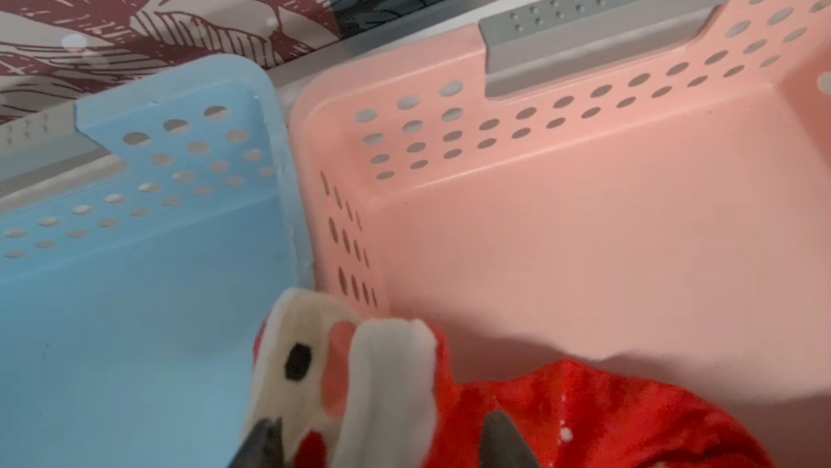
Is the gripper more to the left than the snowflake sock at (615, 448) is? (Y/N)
Y

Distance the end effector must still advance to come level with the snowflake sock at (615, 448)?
3.6 cm in the pointing direction.

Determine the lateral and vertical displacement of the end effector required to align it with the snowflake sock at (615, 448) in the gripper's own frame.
The gripper should go 7.8 cm right and 5.9 cm down.

